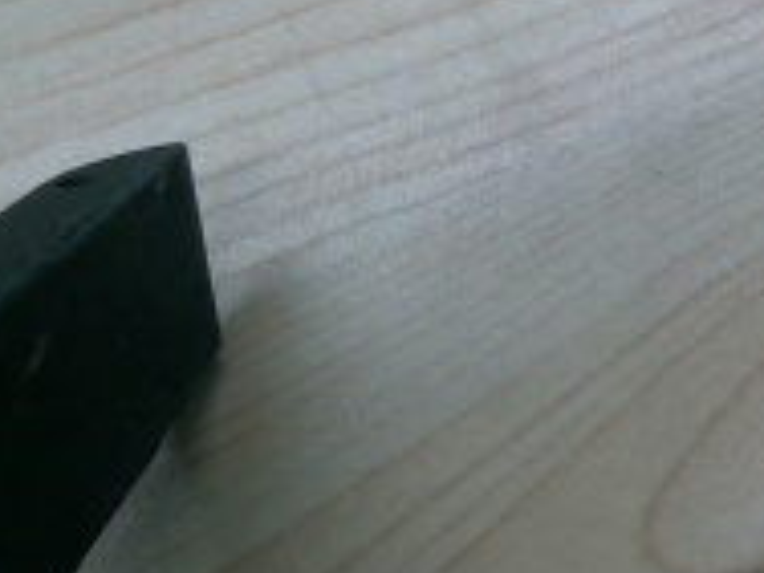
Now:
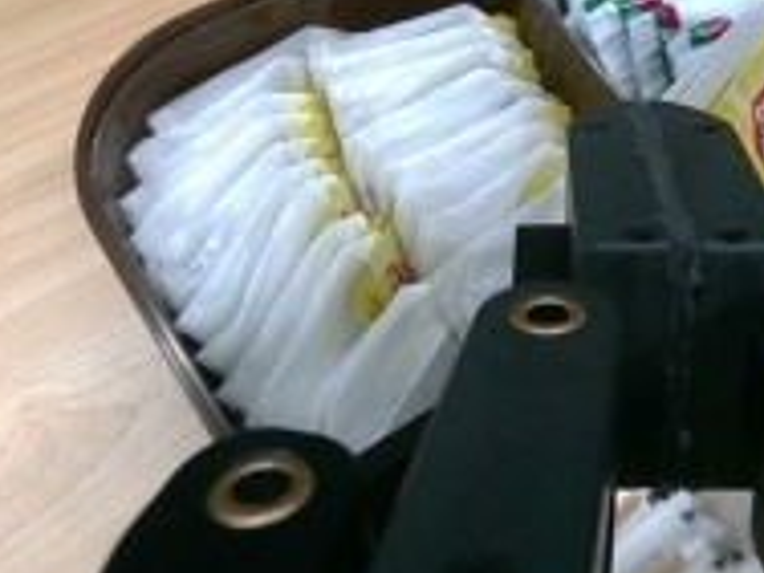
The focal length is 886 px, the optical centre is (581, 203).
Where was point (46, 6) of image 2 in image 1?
out of view
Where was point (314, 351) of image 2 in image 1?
out of view
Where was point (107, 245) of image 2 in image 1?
out of view
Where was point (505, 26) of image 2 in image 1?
out of view
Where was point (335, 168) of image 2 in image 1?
out of view
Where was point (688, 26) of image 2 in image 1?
out of view
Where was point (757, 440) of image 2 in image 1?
on the gripper
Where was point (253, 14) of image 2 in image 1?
out of view
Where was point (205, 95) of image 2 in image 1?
out of view
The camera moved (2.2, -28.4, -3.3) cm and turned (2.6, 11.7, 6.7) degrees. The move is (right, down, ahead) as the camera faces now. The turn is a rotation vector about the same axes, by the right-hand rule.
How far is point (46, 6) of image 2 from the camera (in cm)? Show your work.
Match in image 1: out of view, so can't triangulate
Depth by eye ≈ 28.3 cm
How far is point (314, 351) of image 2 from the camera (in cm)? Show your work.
Match in image 1: out of view, so can't triangulate
Depth by eye ≈ 20.9 cm
